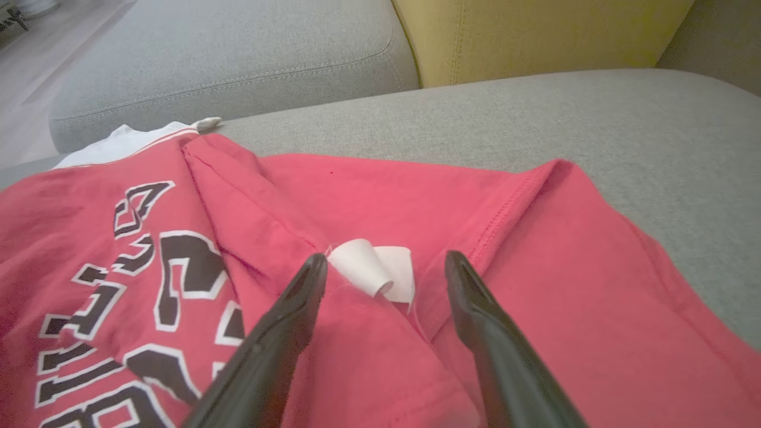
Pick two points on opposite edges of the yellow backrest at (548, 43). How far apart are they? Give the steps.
Real size ~ 32.9 cm
Opposite edges: (410, 43), (667, 43)
Apparent size = 667 - 410 = 257 px
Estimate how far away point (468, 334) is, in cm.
8.4
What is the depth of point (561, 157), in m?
0.183
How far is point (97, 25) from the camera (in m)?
1.686
